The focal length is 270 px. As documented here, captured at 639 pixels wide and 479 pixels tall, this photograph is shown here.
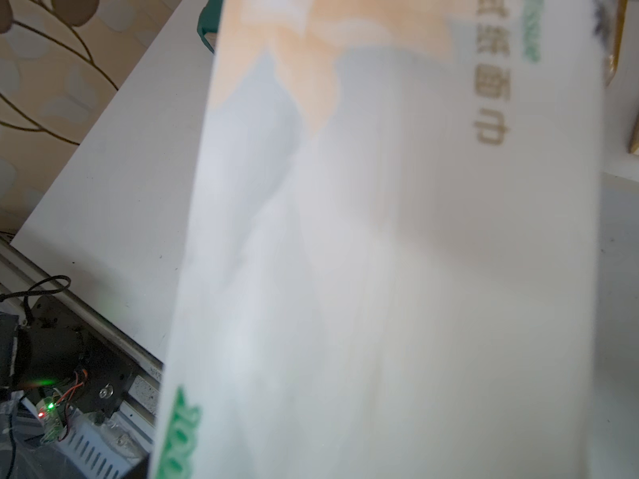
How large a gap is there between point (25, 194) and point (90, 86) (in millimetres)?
226

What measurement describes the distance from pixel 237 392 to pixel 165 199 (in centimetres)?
42.6

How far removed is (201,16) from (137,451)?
1.872ft

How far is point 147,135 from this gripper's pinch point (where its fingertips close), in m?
0.526

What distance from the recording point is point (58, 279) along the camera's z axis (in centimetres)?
43.7

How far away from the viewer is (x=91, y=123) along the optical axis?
592 mm

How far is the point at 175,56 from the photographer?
0.514 meters

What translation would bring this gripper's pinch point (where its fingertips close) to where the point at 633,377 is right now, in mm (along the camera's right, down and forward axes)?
(291, 75, 137)

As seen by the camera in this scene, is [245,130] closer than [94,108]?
Yes

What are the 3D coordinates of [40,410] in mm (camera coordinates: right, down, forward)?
(-334, 192, 359)

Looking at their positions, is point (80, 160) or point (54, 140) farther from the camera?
point (54, 140)

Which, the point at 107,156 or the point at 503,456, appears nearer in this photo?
the point at 503,456

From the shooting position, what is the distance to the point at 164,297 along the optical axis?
383 mm

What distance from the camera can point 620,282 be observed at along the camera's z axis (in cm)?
25.4

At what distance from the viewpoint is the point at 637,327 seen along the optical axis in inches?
9.50

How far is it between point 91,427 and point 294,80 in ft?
1.528

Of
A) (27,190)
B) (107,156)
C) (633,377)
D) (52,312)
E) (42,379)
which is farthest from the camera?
(27,190)

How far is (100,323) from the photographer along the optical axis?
395 mm

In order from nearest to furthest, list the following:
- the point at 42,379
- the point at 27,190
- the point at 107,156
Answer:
the point at 42,379
the point at 107,156
the point at 27,190

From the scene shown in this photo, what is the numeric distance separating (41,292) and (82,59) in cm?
42.3

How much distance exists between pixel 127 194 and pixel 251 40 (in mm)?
480

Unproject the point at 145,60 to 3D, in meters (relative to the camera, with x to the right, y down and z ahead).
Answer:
(-0.327, -0.315, 0.531)

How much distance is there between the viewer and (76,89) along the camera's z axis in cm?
55.5

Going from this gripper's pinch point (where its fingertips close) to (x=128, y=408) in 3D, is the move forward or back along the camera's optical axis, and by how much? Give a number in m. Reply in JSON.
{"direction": "forward", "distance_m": 0.257}

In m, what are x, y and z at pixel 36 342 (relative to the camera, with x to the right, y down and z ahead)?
(-0.320, 0.109, 0.337)

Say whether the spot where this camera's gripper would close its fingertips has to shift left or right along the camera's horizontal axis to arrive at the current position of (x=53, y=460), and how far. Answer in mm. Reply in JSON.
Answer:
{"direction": "left", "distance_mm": 321}

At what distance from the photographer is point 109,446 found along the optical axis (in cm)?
34.1
